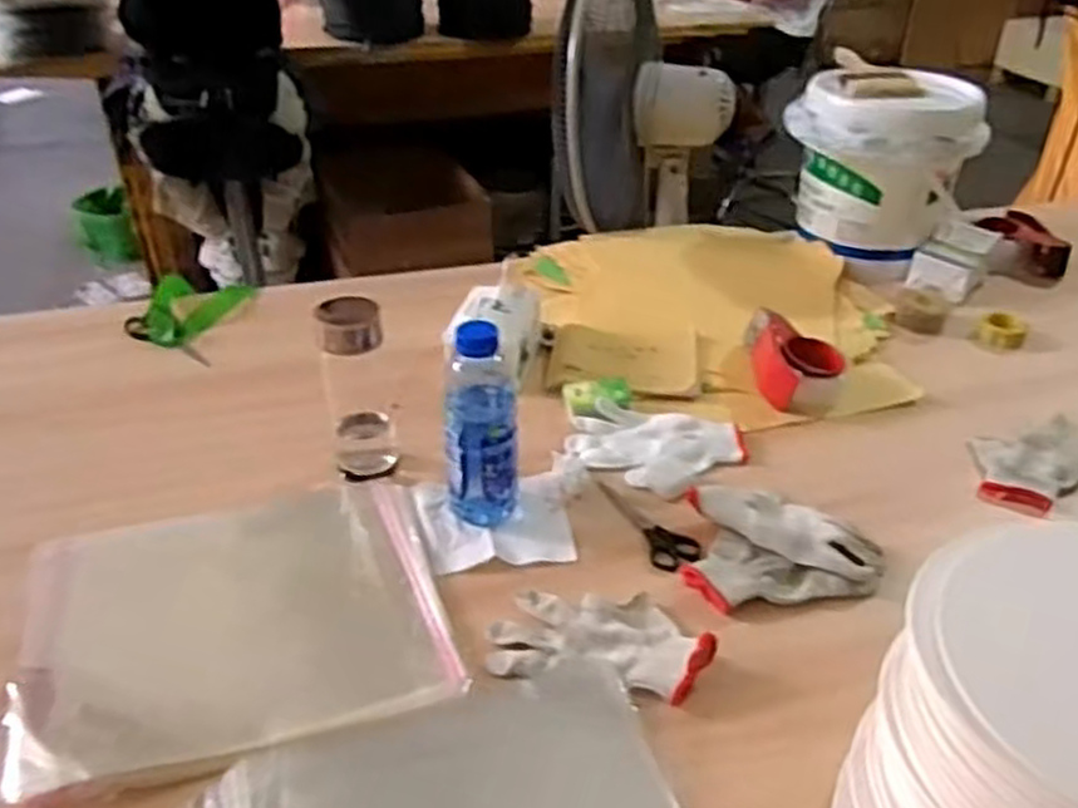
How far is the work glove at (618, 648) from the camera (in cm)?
78.8
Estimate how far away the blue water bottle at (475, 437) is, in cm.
87.6
